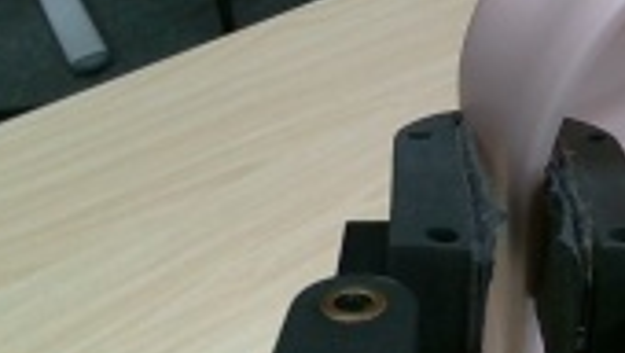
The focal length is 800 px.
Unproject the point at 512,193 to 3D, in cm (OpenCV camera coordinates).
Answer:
(2.5, 0.2, 9.6)

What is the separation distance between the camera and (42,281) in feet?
1.37

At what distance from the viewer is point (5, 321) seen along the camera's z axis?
1.326 ft

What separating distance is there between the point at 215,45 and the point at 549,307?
0.46 metres

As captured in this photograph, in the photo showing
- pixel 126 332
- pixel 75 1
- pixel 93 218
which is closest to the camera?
pixel 126 332

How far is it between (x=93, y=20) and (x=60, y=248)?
1.25 meters

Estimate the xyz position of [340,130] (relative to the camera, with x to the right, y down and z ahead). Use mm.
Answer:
(17, -27, 464)

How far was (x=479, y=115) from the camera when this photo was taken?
101mm

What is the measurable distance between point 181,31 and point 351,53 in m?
1.09

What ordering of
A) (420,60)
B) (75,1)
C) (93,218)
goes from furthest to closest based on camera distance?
(75,1), (420,60), (93,218)

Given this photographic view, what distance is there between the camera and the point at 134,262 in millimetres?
418

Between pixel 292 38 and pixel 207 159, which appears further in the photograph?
pixel 292 38

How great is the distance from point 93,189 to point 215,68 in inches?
4.36

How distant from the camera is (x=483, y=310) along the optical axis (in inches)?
3.15

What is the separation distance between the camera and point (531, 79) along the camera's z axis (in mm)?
92

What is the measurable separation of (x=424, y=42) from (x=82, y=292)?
25.2cm

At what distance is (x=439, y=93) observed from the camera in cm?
47.5

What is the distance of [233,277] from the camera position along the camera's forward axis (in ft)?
1.33

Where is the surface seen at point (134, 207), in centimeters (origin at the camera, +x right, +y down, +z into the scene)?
(-9.2, 1.6, 44.3)

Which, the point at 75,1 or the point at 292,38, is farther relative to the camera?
the point at 75,1

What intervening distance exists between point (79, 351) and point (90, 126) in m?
0.15

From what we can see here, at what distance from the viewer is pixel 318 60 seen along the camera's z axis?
50.7cm

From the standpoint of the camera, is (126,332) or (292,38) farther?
(292,38)
